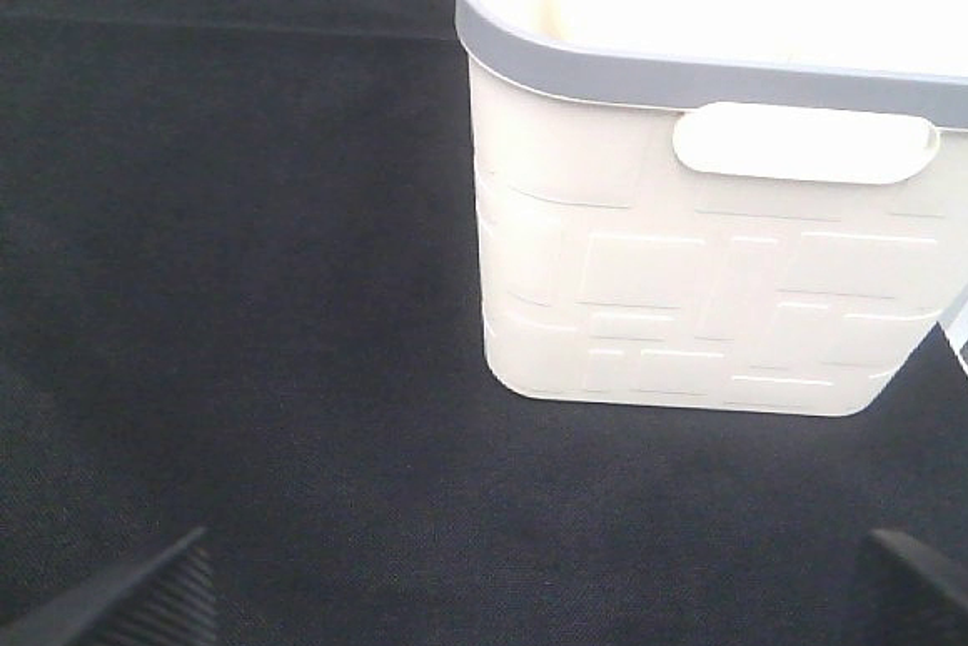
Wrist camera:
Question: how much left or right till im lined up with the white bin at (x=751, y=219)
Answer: Right: 8.8 centimeters.

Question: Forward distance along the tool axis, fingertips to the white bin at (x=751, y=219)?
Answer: 21.9 centimeters.

